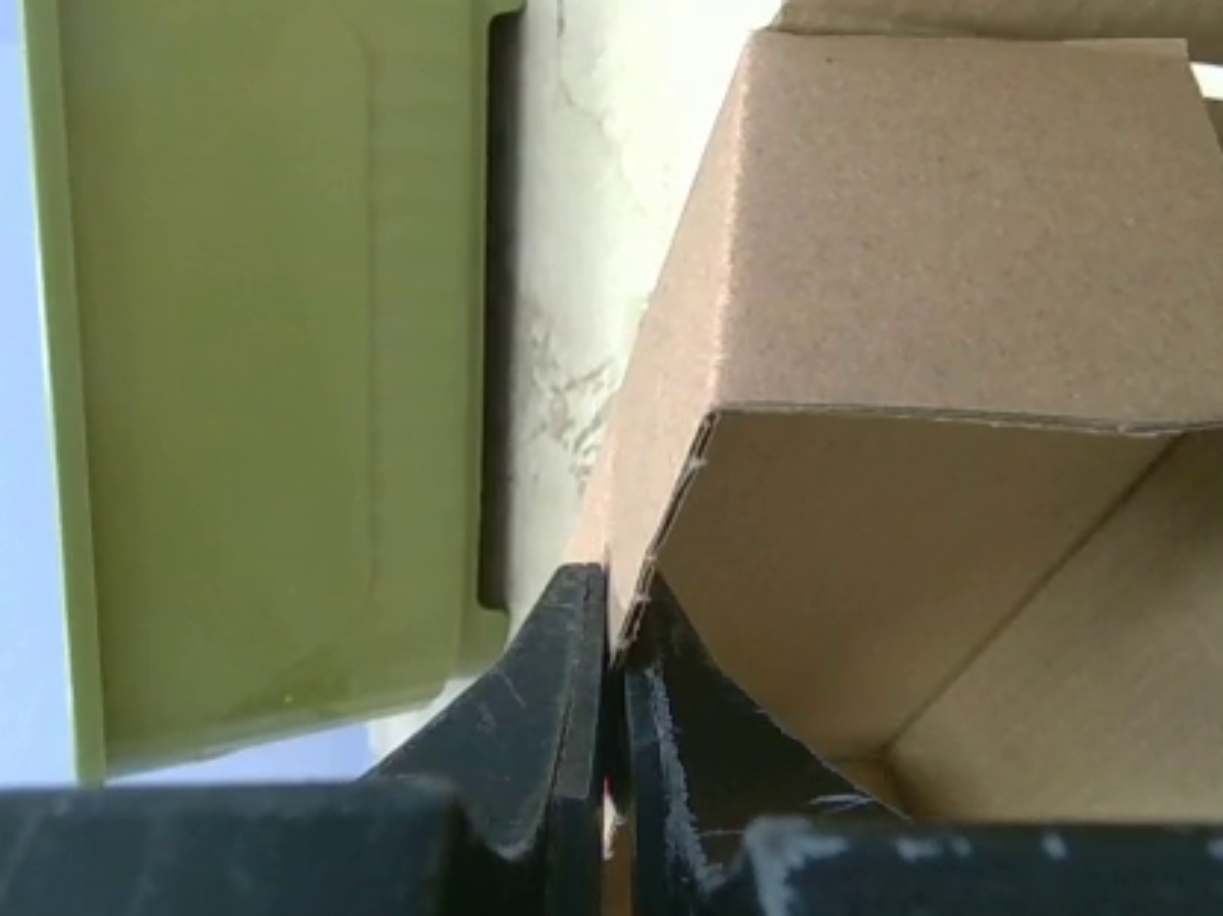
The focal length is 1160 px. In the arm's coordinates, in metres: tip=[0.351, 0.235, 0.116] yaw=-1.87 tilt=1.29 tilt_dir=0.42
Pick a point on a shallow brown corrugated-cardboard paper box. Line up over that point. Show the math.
Shallow brown corrugated-cardboard paper box: pixel (973, 490)
Going straight down, the gripper lands at: (1143, 552)
Gap right in the picture ≈ -0.003 m
Gap up in the picture ≈ 0.011 m
Picture right, in the arm's axes = (cos(yaw), sin(yaw)) = (cos(-1.87), sin(-1.87)) = (-0.295, -0.956)
Picture up, in the arm's axes = (-sin(yaw), cos(yaw)) = (0.956, -0.295)
Move = gap right · picture right + gap up · picture up = -0.003 · (-0.295, -0.956) + 0.011 · (0.956, -0.295) = (0.011, 0.000) m
New position = tip + move = (0.351, 0.235) + (0.011, 0.000) = (0.362, 0.235) m
Length of the move = √(0.011² + 0.000²) = 0.011 m
Lined up already (within 0.02 m)? 0.011 < 0.02, so yes
